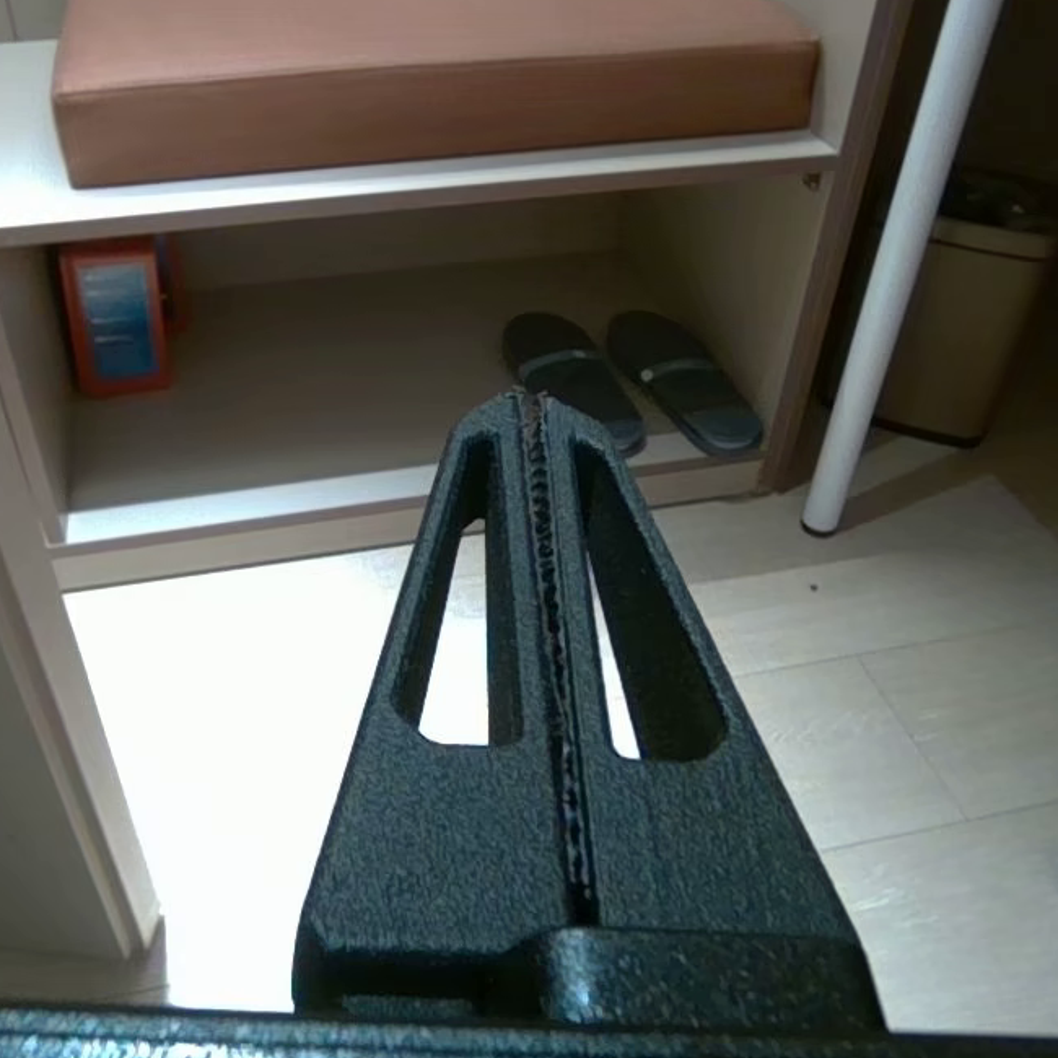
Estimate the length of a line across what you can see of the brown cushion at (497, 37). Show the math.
Real size ~ 69.6 cm
Endpoints: (53, 71), (794, 16)
Apparent size = sqrt((794 - 53)**2 + (71 - 16)**2) = 743 px
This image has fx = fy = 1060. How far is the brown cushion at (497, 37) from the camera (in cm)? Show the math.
Depth = focal length * real size / apparent size = 1060 * 69.6 / 743 = 99.3 cm
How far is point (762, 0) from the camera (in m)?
1.053
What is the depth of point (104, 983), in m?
0.812
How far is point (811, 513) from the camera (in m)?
1.213
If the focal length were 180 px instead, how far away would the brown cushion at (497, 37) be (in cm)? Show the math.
Depth = focal length * real size / apparent size = 180 * 69.6 / 743 = 16.9 cm
